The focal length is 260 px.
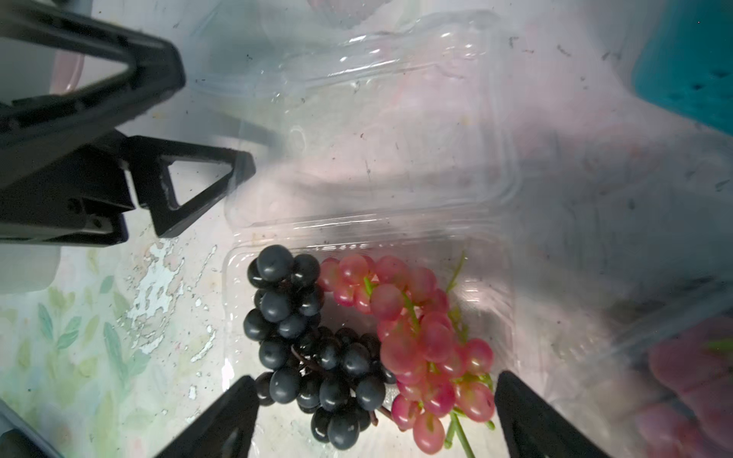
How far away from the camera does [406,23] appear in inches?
7.62

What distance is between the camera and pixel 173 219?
0.561ft

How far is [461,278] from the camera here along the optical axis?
175mm

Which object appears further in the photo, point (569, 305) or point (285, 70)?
point (285, 70)

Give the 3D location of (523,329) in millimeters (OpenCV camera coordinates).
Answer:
(99, 55, 163)

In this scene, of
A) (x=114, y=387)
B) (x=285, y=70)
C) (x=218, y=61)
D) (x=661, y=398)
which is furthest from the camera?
(x=114, y=387)

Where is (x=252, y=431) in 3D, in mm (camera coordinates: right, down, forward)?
(-42, 67, 93)

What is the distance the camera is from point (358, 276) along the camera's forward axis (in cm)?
14.9

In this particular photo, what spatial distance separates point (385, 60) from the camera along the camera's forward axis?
0.648ft

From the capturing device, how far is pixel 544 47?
16.7 cm

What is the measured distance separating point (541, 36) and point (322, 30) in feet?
0.532

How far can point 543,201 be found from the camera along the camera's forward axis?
0.163m

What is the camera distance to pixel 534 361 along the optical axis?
160mm

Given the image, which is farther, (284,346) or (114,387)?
(114,387)

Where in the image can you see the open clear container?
[396,242]

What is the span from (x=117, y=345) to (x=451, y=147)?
1.219 feet

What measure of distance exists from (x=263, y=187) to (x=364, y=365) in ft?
0.523

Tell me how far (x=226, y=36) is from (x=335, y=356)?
11.13 inches
